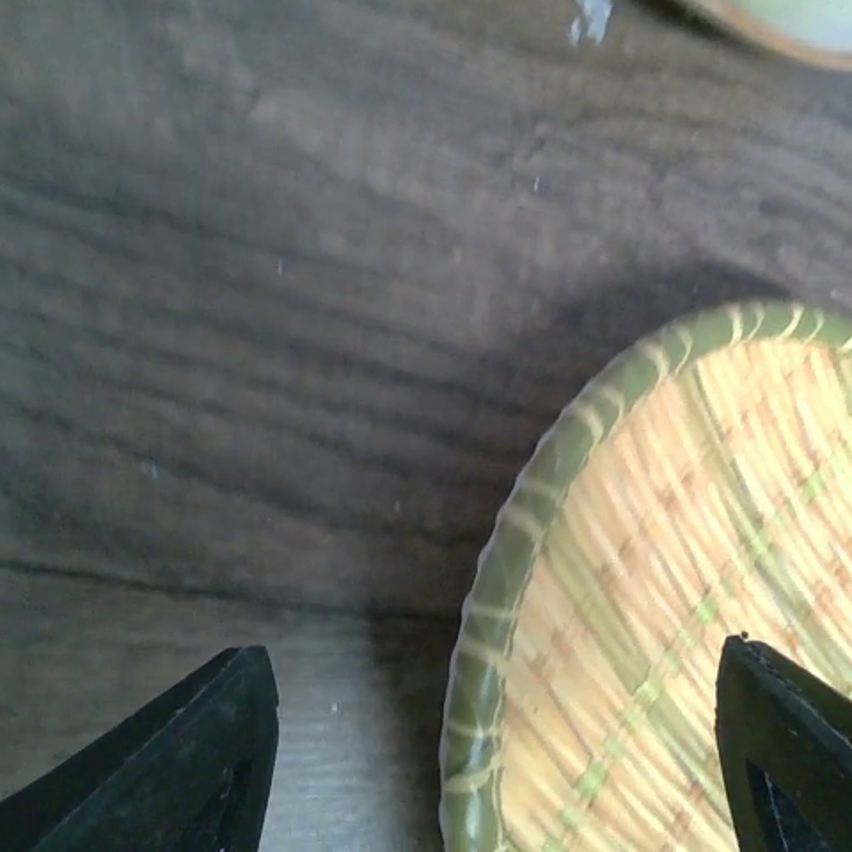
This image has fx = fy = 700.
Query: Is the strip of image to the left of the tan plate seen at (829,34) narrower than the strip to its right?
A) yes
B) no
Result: B
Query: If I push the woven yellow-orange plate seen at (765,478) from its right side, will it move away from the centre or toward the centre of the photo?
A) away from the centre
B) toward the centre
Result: B
